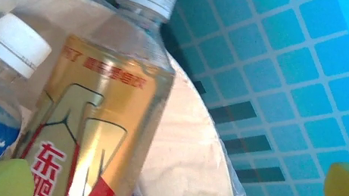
**how far do I still have to push forward to be even with the bin @ 196,151
Measure in inches.**
4.5

**hand lined up w/ the bin @ 196,151 to within 1.9 inches? Answer yes or no.**
no

